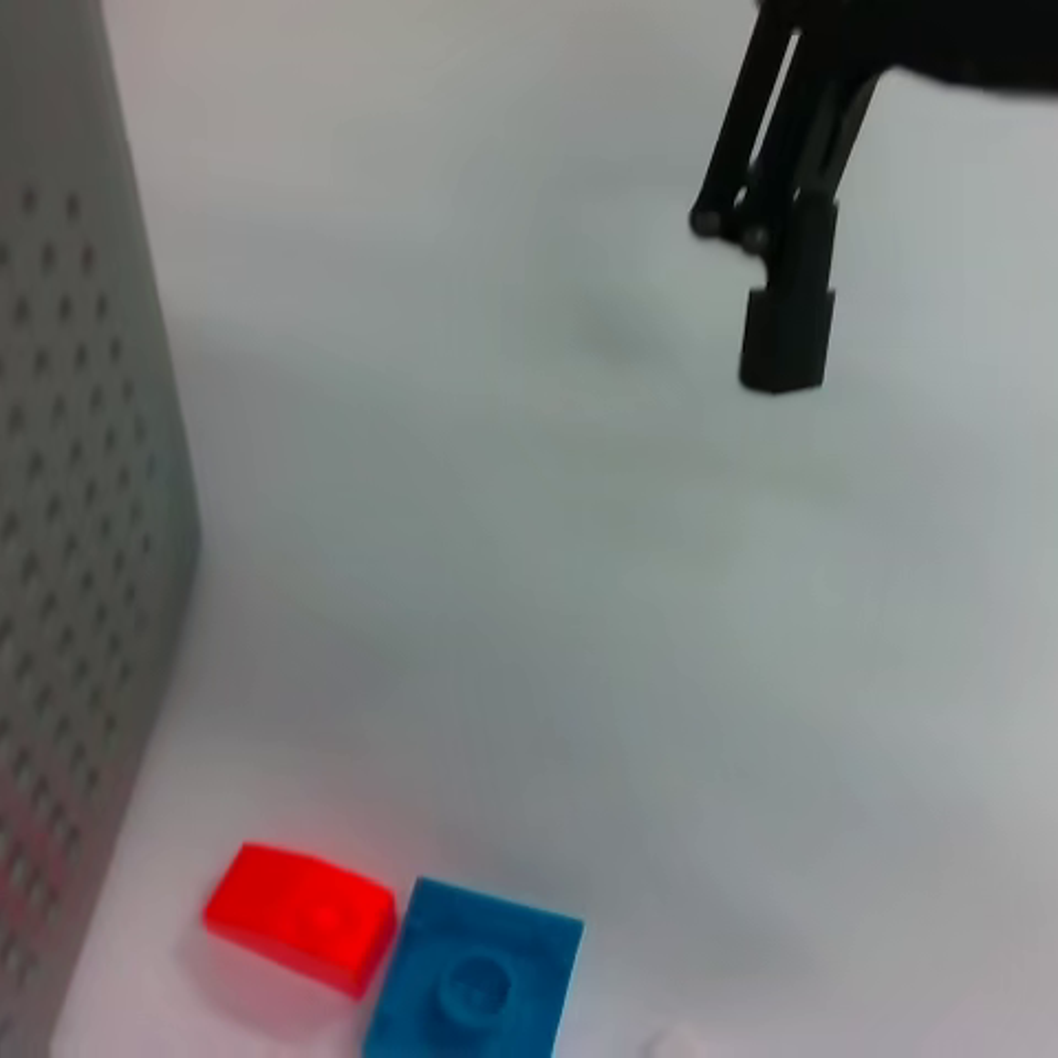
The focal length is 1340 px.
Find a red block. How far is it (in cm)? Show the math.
Location: (303, 915)
Endpoints: (223, 874), (386, 951)
Size in pixels = sqrt((386 - 223)^2 + (951 - 874)^2) = 180 px
Actual size: about 3.3 cm
Depth = focal length * actual size / size in pixels = 1340 * 3.3 / 180 = 24.6 cm
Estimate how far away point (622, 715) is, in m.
0.278
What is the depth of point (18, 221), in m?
0.165
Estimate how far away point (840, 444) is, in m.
0.322
